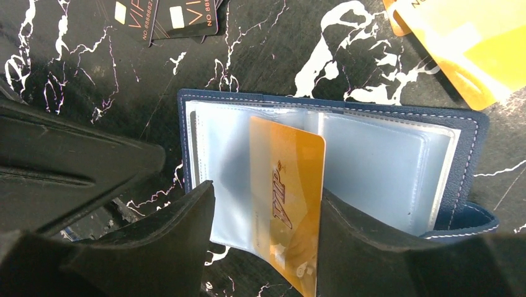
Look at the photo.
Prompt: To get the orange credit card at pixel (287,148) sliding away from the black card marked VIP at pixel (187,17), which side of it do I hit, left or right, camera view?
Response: Left

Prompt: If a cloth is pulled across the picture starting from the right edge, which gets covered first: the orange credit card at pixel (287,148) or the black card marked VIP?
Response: The orange credit card

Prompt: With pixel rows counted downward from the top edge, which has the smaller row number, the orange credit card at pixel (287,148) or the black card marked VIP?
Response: The black card marked VIP

